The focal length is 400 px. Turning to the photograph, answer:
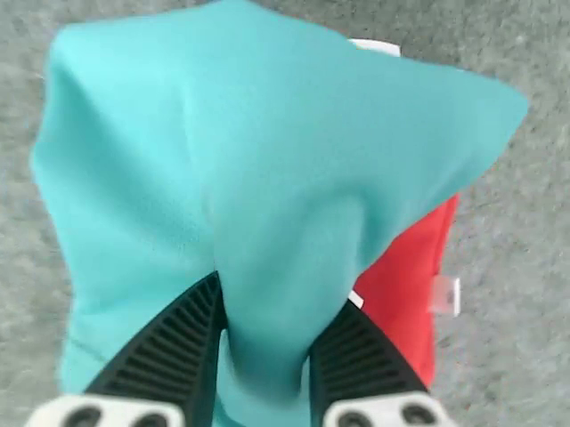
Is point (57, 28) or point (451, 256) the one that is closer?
point (57, 28)

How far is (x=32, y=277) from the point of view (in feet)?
0.735

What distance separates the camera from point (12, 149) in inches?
8.34

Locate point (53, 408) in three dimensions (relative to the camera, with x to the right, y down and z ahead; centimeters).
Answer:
(-4.2, 3.4, 7.0)

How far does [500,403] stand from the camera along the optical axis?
0.911 ft

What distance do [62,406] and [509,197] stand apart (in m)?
0.256

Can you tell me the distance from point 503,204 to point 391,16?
0.434 feet

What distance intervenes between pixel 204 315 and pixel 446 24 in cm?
21.3

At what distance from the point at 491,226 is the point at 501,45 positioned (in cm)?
10.8

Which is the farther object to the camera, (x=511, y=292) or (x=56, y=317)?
(x=511, y=292)

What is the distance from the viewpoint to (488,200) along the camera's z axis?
25.1 centimetres

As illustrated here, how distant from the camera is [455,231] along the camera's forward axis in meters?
0.251

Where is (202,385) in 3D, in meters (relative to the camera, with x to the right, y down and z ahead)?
(-0.019, 0.037, 0.086)

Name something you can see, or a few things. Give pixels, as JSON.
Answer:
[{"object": "red shirt", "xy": [406, 294]}, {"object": "teal shirt", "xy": [266, 132]}]

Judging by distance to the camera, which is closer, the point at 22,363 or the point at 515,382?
the point at 22,363

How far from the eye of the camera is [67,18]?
205mm

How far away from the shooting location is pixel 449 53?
0.231 meters

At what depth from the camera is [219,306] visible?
11.4cm
